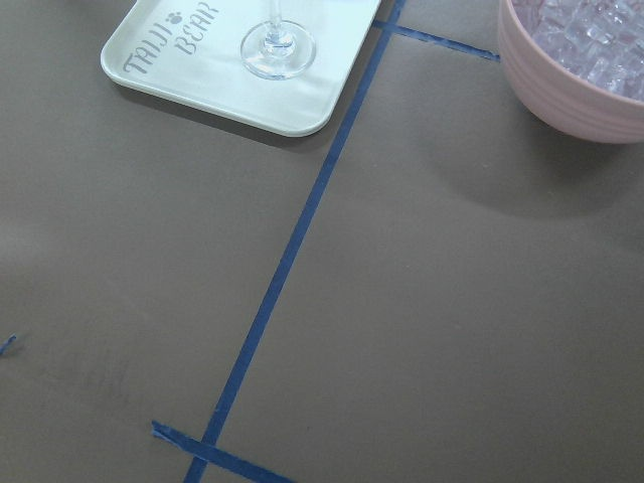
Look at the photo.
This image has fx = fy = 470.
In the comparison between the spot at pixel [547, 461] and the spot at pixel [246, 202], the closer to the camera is the spot at pixel [547, 461].
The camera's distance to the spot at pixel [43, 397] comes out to 32.4 centimeters.
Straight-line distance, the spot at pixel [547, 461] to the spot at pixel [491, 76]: 32.2 centimeters.
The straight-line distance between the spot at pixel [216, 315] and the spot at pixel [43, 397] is 13.0 centimeters.
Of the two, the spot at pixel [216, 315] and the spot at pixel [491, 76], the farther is the spot at pixel [491, 76].
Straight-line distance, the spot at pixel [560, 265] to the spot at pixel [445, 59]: 21.6 centimeters.
